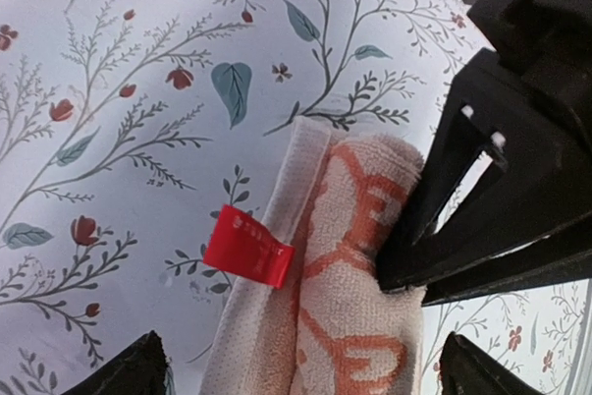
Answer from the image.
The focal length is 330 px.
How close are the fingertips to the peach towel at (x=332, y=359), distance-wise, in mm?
9 millimeters.
